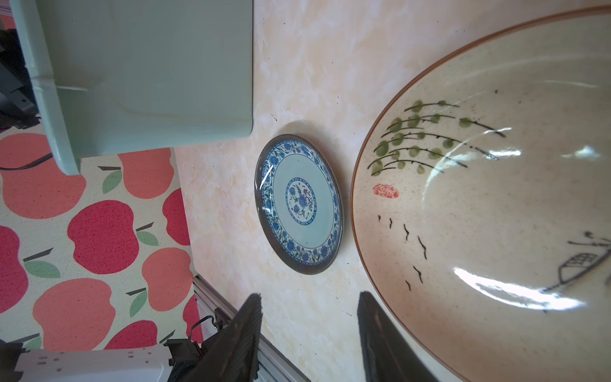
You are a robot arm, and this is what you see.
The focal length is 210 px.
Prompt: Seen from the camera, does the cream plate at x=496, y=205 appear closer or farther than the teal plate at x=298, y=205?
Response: Closer.

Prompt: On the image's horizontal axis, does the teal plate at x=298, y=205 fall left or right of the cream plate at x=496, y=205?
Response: Left.

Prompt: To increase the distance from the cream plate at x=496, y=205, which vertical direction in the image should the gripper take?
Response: Down.

